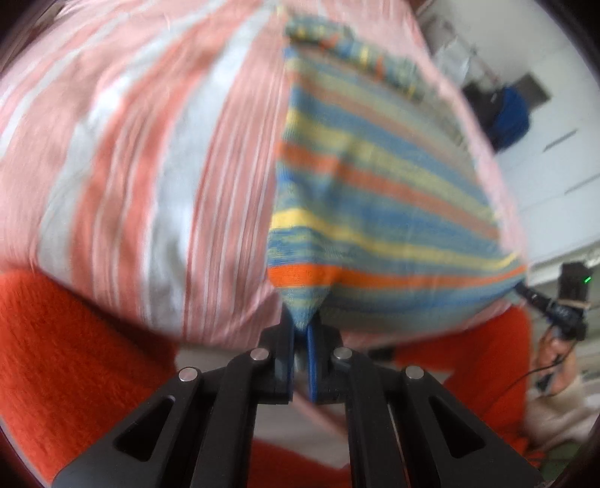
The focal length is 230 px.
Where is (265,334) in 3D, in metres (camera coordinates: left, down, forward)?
(0.013, 0.036, 0.092)

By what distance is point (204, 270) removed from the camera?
11.4 centimetres

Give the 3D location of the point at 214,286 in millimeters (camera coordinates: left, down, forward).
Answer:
(44, 20, 116)

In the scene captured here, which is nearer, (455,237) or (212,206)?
(212,206)

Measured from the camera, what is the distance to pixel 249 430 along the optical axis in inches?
1.94

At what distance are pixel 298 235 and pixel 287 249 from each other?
0.034 feet

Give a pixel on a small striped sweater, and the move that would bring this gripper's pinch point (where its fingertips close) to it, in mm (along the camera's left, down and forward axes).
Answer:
(375, 195), offset (-59, -74, 34)

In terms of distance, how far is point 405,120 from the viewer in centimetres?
20.4

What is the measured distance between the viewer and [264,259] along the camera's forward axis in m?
0.131

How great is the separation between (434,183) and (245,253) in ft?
0.639

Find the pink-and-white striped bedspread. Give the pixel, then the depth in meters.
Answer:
(149,158), 0.110 meters

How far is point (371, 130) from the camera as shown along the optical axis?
6.88 inches

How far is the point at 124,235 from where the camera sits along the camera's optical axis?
10.3 cm

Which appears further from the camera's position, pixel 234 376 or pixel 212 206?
pixel 212 206

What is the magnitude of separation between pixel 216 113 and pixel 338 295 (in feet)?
0.462

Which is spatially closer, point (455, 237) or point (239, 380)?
point (239, 380)

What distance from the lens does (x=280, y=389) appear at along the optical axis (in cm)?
6.4

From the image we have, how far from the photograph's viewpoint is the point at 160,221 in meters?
0.107

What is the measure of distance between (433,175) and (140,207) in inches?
9.87
